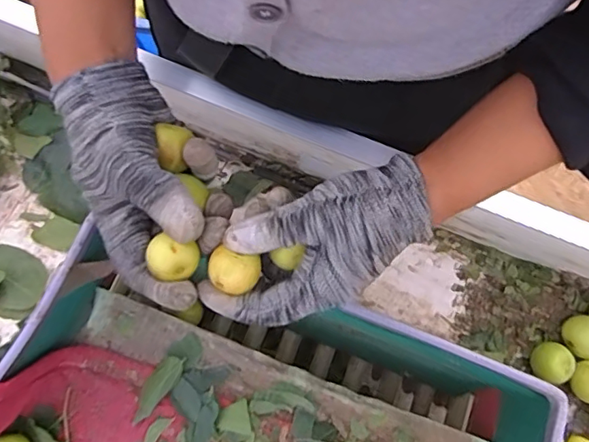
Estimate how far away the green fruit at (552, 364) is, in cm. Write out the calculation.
Endpoints: (529, 363), (576, 363)
Physical span ≈ 4.2 cm
Span in pixels = 576 - 529 = 47 px
Focal length ≈ 540 px
Distance = focal length × physical span / span in pixels = 540 × 4.2 / 47 = 48.3 cm
